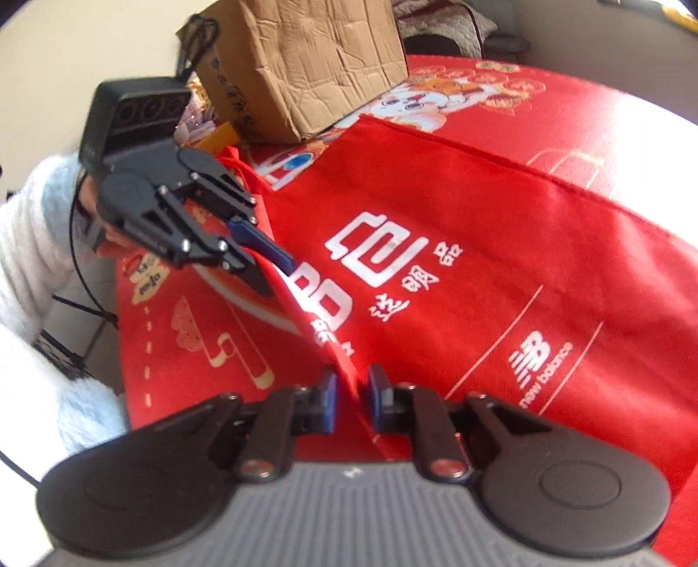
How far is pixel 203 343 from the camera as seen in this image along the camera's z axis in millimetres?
221

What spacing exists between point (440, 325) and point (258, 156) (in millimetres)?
379

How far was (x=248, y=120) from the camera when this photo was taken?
0.399 metres

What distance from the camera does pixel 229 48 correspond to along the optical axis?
0.286m

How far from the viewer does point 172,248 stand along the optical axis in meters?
0.172

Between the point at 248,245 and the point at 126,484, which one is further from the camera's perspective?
the point at 248,245

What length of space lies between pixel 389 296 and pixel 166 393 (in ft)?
0.564

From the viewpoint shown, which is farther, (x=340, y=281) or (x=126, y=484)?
(x=340, y=281)

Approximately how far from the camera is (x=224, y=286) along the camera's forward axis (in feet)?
0.827

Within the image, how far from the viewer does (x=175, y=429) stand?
0.219 ft

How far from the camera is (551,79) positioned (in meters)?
0.399

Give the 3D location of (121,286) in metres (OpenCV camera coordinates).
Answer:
(-0.279, -0.015, 0.320)

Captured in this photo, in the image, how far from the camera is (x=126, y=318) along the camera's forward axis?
274 millimetres

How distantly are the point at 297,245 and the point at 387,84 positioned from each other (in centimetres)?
40.7

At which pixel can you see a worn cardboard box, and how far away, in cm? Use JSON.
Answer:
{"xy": [314, 61], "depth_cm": 35.8}

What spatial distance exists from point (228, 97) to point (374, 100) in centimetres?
23.0

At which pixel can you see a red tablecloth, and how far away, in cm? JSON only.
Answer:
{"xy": [196, 332], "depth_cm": 23.0}

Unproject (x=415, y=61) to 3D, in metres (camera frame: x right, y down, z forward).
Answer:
(0.149, -0.554, 0.594)

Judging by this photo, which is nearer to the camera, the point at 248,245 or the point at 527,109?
the point at 248,245

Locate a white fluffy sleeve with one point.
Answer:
(26, 244)
